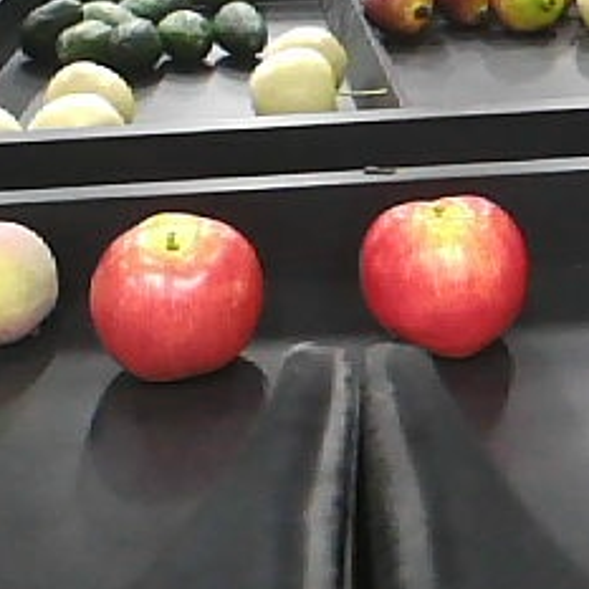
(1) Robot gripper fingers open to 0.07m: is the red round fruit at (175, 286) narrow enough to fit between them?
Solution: nope
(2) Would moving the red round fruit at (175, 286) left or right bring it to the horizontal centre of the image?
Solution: right
